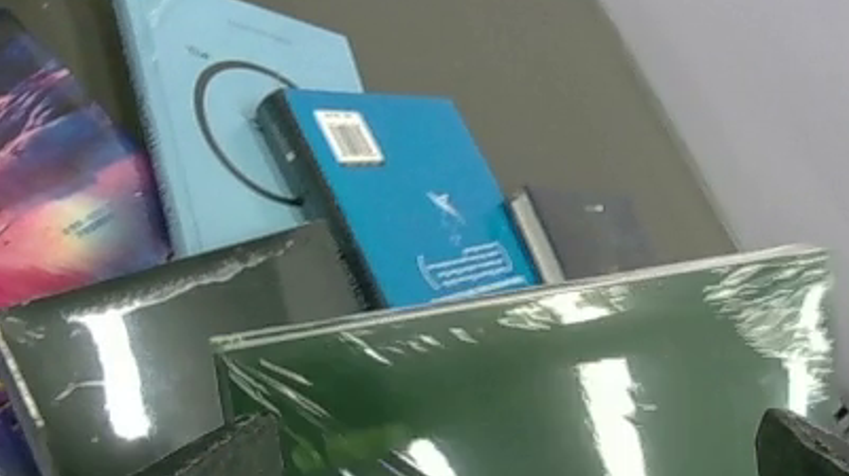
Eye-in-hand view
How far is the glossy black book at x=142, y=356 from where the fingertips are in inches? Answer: 8.2 in.
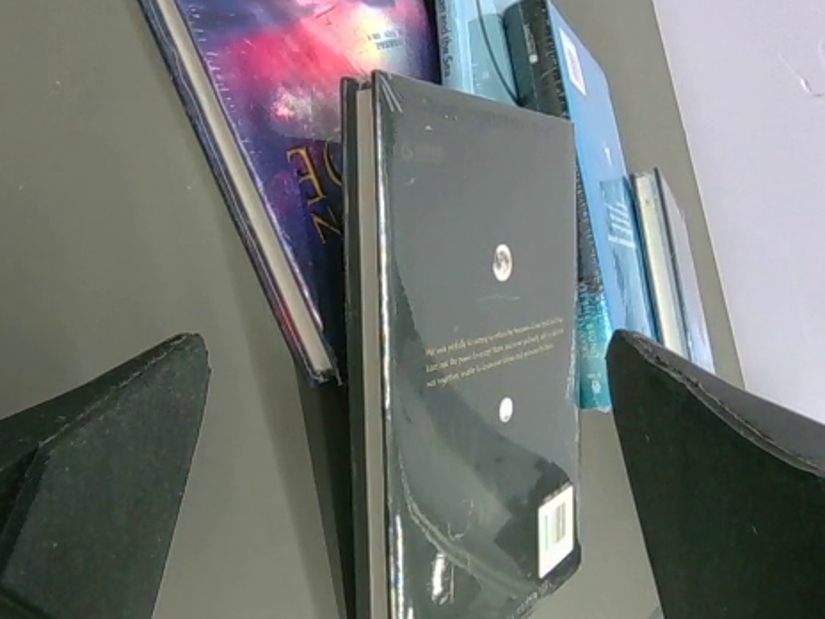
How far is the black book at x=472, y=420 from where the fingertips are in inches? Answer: 4.7 in.
